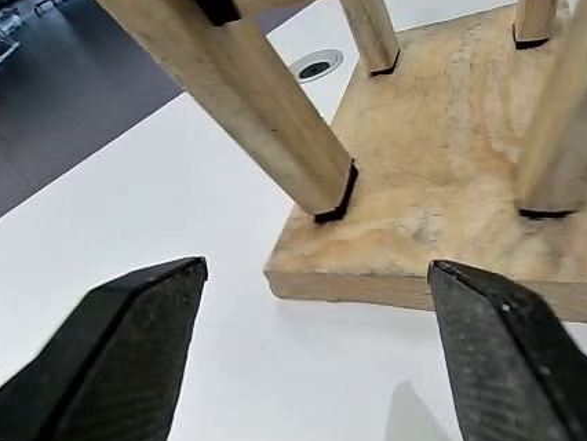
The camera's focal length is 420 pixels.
Depth to the spot at pixel (452,228), please.
Answer:
The depth is 163 millimetres.
Measure the seat board at (463,174) to the spot at pixel (550,268), straight line.
Answer:
Roughly 63 millimetres.
Tell which is farther away: the spot at pixel (338,65) or the seat board at (463,174).
Answer:
The spot at pixel (338,65) sits farther back.
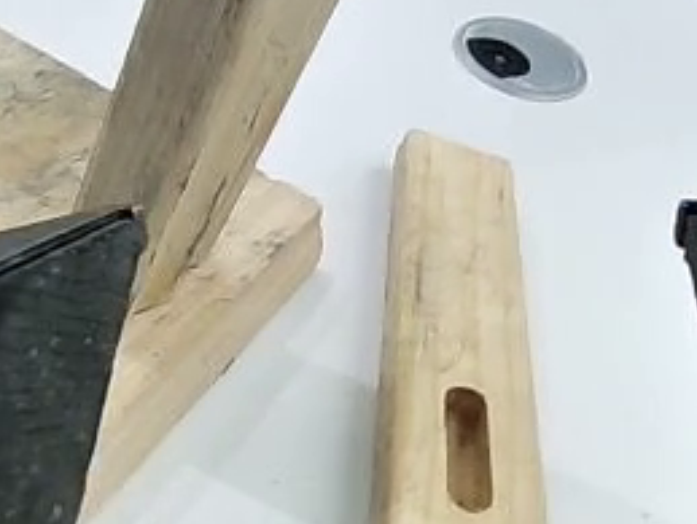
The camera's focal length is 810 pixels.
Depth to the spot at pixel (318,450), please.
Answer:
The depth is 201 millimetres.
Measure the spot at pixel (405,479) to the spot at pixel (216,347), straight line.
Answer:
Roughly 54 millimetres.
Tell which is farther away: the spot at pixel (216,347) or the spot at pixel (359,321).
Answer:
The spot at pixel (359,321) sits farther back.
